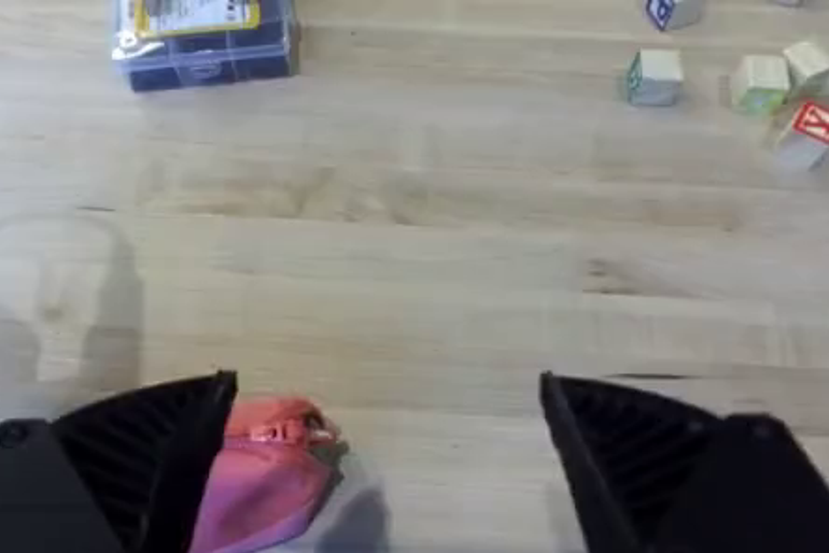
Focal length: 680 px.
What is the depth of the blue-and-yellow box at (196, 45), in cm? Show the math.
Real size ≈ 13.7 cm
Opposite edges: (114, 45), (297, 45)
Size in pixels = 297 − 114 = 183 px
Depth = focal length × real size / size in pixels = 680 × 13.7 / 183 = 50.9 cm
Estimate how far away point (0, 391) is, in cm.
44.8
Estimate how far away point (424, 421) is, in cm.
43.8
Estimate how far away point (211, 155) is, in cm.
51.5
